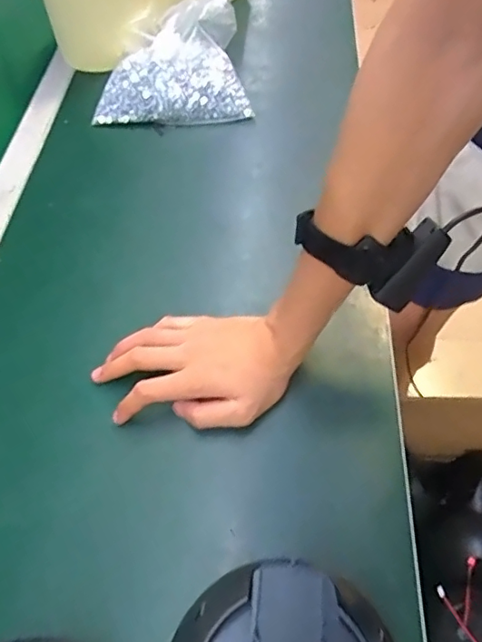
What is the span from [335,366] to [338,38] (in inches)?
23.60

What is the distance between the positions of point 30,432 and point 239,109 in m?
0.44

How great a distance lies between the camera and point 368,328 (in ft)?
1.64

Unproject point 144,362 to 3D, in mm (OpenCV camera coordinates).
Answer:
(-79, 33, 448)

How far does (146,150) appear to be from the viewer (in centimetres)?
65.4

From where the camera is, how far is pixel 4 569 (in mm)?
425

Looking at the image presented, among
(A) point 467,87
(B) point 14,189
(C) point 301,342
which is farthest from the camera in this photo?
(B) point 14,189

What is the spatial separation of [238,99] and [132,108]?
13.3 cm

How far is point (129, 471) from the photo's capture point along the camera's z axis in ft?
1.46

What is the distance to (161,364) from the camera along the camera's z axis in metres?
0.45

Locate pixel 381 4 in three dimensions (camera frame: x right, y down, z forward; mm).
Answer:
(576, -1300, 2083)

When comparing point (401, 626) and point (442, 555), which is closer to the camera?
point (401, 626)

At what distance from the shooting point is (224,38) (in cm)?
69.5

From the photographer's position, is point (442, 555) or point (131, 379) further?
point (442, 555)

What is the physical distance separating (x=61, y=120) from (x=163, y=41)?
0.17m

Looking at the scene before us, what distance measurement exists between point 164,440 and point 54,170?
0.36 metres

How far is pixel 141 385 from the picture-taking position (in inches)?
16.96

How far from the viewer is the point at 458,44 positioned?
0.814ft

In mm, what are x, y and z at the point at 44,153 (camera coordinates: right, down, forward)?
(-238, -204, 635)

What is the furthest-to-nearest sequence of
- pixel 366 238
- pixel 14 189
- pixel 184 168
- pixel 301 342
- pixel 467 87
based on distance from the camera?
pixel 184 168, pixel 14 189, pixel 301 342, pixel 366 238, pixel 467 87

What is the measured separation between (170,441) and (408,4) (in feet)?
1.15

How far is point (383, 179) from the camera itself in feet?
1.01

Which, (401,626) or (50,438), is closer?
(401,626)
